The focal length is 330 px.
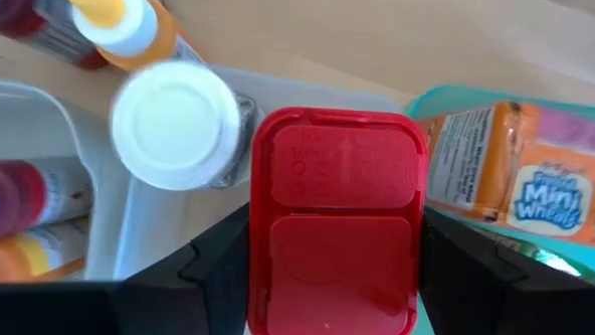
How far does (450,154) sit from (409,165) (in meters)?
0.05

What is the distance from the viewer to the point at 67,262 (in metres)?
0.17

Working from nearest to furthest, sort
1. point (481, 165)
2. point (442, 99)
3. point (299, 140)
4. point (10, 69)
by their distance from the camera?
point (299, 140) < point (481, 165) < point (442, 99) < point (10, 69)

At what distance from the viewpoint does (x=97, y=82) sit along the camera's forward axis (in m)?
0.22

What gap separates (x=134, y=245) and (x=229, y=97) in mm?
101

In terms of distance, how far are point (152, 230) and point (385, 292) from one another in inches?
5.60

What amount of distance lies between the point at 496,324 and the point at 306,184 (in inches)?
1.93

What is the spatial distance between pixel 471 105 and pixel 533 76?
134 millimetres

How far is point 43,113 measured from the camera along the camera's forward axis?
0.703ft

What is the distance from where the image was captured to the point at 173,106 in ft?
0.37

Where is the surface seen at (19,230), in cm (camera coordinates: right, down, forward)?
(-13.0, 3.0, 15.4)

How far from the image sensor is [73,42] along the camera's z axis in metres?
0.18

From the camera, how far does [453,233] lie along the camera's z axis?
7.9 cm

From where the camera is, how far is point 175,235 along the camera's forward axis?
0.720 feet

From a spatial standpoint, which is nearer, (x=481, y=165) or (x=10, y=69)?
(x=481, y=165)

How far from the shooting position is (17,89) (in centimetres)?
14.2

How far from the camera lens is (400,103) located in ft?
0.73

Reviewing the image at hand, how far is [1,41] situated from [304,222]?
0.26m

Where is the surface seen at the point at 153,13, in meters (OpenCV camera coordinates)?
(-0.060, -0.064, 0.134)

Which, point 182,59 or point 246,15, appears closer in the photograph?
point 182,59

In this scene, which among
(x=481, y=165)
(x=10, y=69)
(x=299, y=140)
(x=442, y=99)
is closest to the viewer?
(x=299, y=140)

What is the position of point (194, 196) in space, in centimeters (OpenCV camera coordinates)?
(-6.9, 2.0, 22.1)
